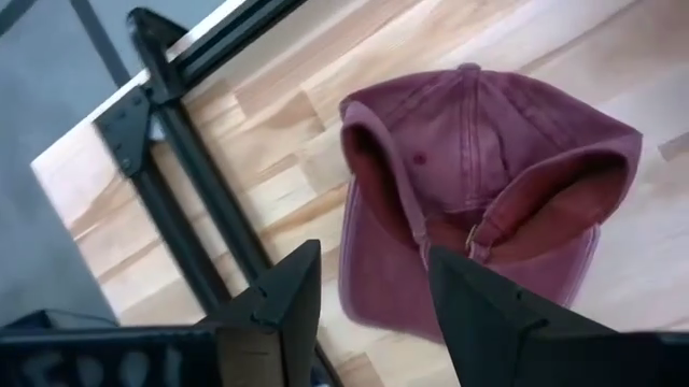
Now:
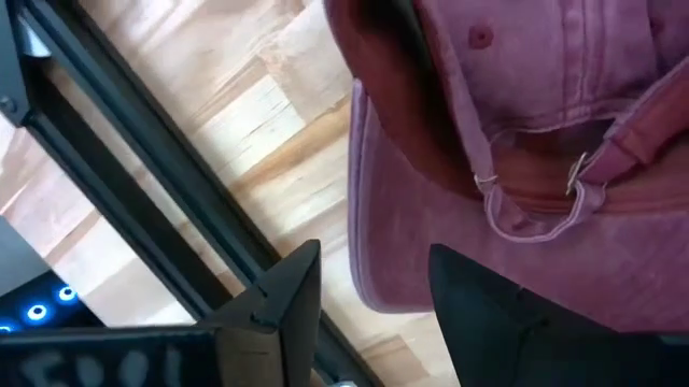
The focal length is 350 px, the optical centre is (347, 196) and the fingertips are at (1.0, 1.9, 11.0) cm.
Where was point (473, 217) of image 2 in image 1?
[414, 260]
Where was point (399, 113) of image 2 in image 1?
[374, 193]
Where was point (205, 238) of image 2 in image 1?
[236, 266]
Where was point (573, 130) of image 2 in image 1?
[470, 214]
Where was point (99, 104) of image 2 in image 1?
[185, 168]
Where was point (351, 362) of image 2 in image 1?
[328, 374]
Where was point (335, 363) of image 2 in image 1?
[317, 372]
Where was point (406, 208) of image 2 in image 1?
[374, 253]
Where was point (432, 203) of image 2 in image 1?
[390, 250]
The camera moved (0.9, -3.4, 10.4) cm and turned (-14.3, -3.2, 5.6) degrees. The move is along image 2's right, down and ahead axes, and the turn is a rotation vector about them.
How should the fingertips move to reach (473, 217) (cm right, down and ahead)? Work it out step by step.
Match in image 1: (414, 260)
Lens distortion: small
With the camera's turn undone = (414, 260) rotated by (14.3, 3.2, -5.6) degrees = (435, 164)
Disparity in y = 164 - 217 = -53 px
Pixels from centre = 164 - 196 = -32 px
Depth = (focal length · move down - pixels from centre · move ahead) / disparity = (350 · (-3.4) - (-32) · 10.4) / (-53) = (-1190 - (-332.8)) / (-53) = -857.2 / (-53) = 16.2 cm
Right of the camera = (x - centre x) · depth / focal length = (473 - 347) · 16.2 / 350 = 5.8 cm
Down from the camera = (y - centre y) · depth / focal length = (217 - 196) · 16.2 / 350 = 1.0 cm
From the fingertips = (right, down, depth) - fingertips = (5.8, 1.0, 16.2) - (1.0, 1.9, 11.0) = (4.8, -0.9, 5.2) cm
Would the fingertips close on that exact spot? no
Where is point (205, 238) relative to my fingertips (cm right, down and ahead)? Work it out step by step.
Match in image 1: (236, 266)
Lens distortion: small
With the camera's turn undone = (236, 266) rotated by (14.3, 3.2, -5.6) degrees = (262, 187)
Disparity in x = 262 - 205 = 57 px
Pixels from centre = 262 - 347 = -85 px
Depth = (focal length · move right - pixels from centre · move ahead) / disparity = (350 · 0.9 - (-85) · 10.4) / 57 = (315 - (-884)) / 57 = 1199 / 57 = 21.0 cm
Right of the camera = (x - centre x) · depth / focal length = (205 - 347) · 21.0 / 350 = -8.5 cm
Down from the camera = (y - centre y) · depth / focal length = (238 - 196) · 21.0 / 350 = 2.5 cm
From the fingertips = (right, down, depth) - fingertips = (-8.5, 2.5, 21.0) - (1.0, 1.9, 11.0) = (-9.5, 0.6, 10.0) cm
Would the fingertips close on that exact spot? no
